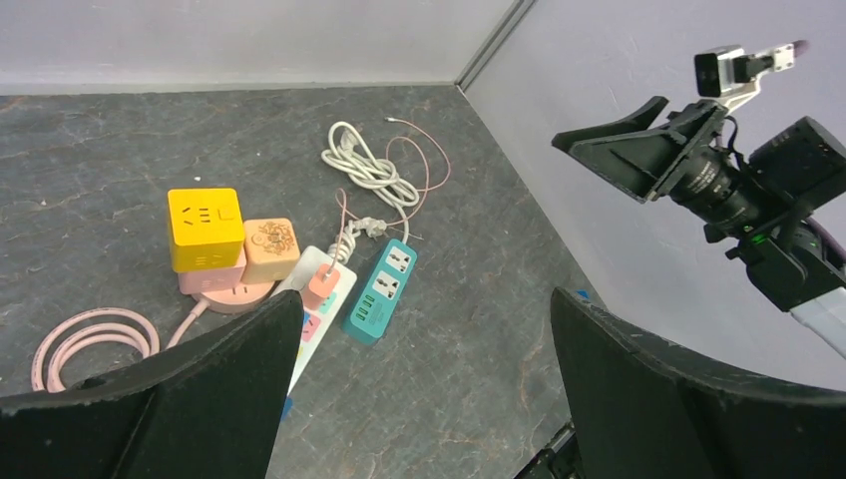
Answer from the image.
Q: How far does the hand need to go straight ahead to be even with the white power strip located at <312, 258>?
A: around 26.0 cm
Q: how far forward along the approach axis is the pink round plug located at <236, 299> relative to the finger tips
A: around 18.0 cm
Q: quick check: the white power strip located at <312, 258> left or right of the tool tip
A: left
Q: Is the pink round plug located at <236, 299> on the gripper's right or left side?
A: left
